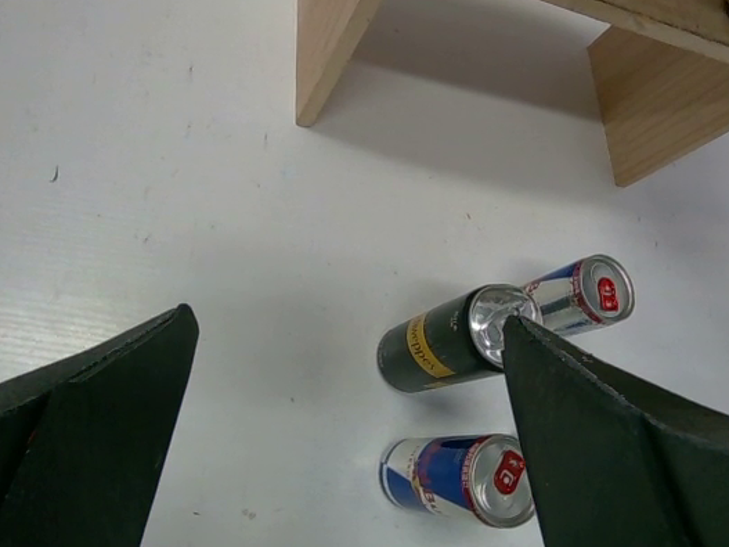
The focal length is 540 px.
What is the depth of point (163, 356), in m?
0.128
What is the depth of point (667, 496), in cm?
6.8
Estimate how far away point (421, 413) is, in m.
0.450
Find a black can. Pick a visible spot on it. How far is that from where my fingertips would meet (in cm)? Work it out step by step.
Where the fingertips would meet: at (347, 324), depth ≈ 14.9 cm
Black can: at (448, 345), depth ≈ 34.3 cm
Ahead = object depth - fingertip depth = 34.3 - 14.9 = 19.4 cm
Right of the fingertips ≈ 5.6 cm
Down from the fingertips ≈ 3.6 cm
Distance = sqrt(ahead^2 + right^2 + down^2) = sqrt(19.4^2 + 5.6^2 + 3.6^2) = 20.5 cm
